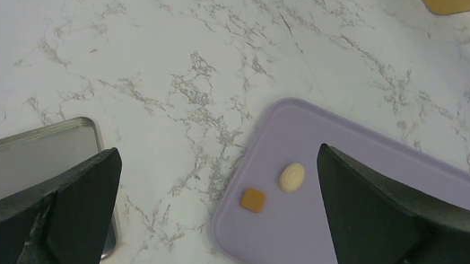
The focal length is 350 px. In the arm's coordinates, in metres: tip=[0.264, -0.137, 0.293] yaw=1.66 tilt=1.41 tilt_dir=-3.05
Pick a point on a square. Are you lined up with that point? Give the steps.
Square: at (254, 200)
Spot straight below the gripper: (220, 257)
Gap right in the image ≈ 0.039 m
Gap up in the image ≈ 0.060 m
Image right, in the arm's axes = (cos(yaw), sin(yaw)) = (cos(1.66), sin(1.66)) = (-0.089, 0.996)
Image up, in the arm's axes = (-sin(yaw), cos(yaw)) = (-0.996, -0.089)
Move = gap right × image right + gap up × image up = 0.039 × (-0.089, 0.996) + 0.060 × (-0.996, -0.089) = (-0.063, 0.034) m
Goal = tip + move = (0.264, -0.137) + (-0.063, 0.034) = (0.201, -0.103) m
Length of the move = √((-0.063)² + 0.034²) = 0.072 m
Lined up (within 0.02 m)? 0.072 ≥ 0.02, so no
